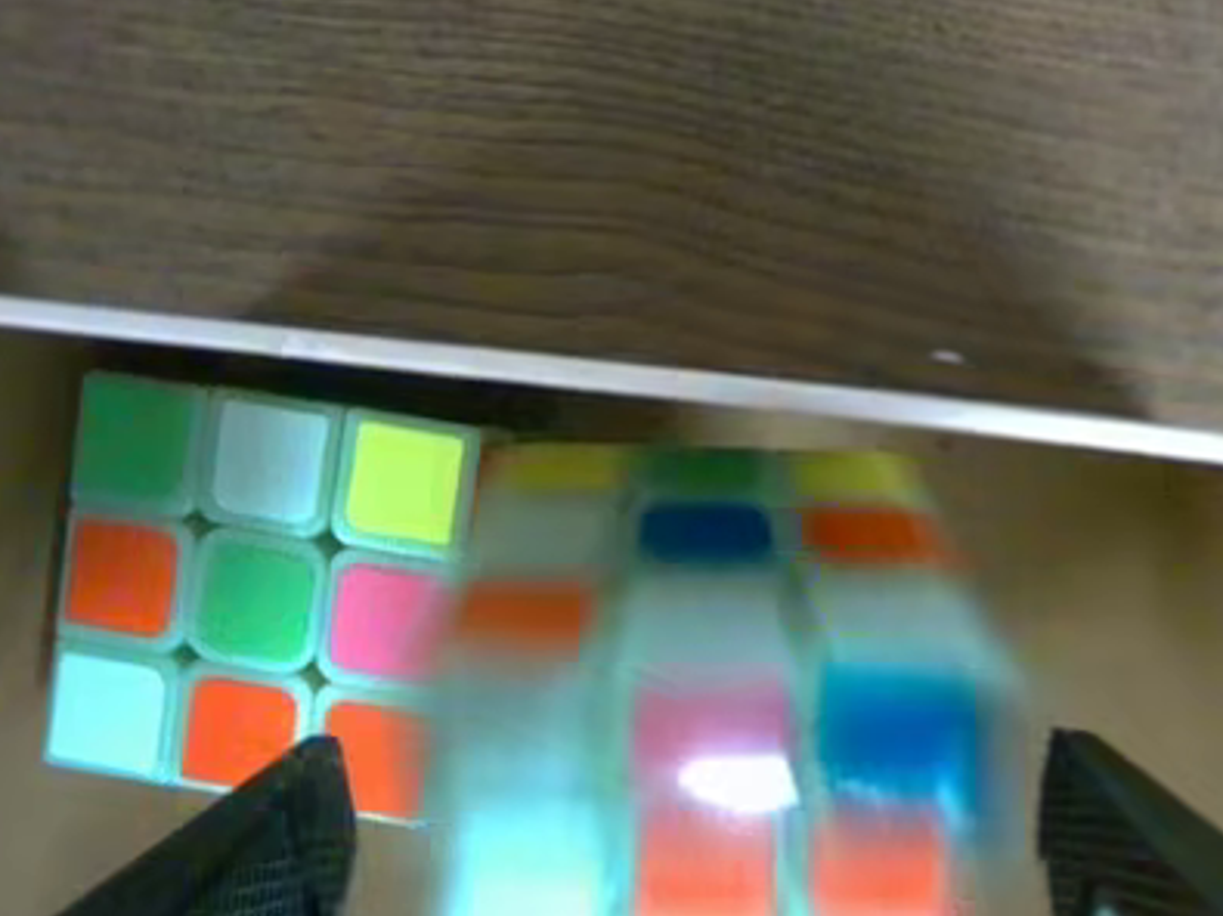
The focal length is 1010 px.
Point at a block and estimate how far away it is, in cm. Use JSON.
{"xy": [137, 413], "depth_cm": 13.8}
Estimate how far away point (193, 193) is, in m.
0.197
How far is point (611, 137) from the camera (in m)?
0.193
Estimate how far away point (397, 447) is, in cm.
13.7
